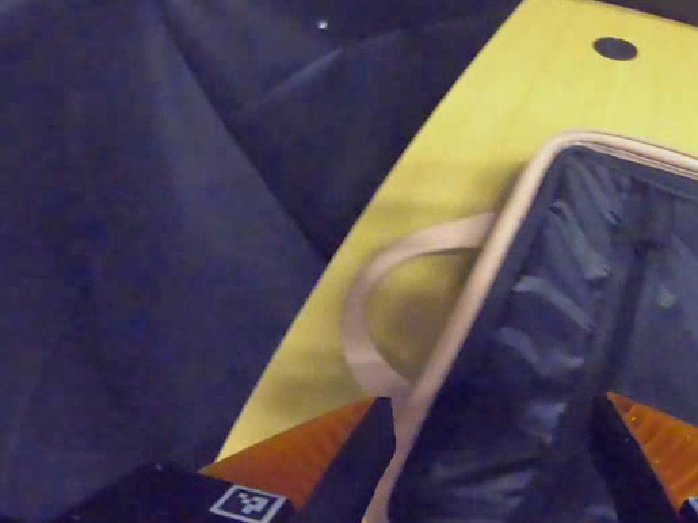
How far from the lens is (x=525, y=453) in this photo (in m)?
0.17

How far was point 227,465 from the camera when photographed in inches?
3.61

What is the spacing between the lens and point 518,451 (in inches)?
6.73

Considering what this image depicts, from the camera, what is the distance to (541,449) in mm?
169
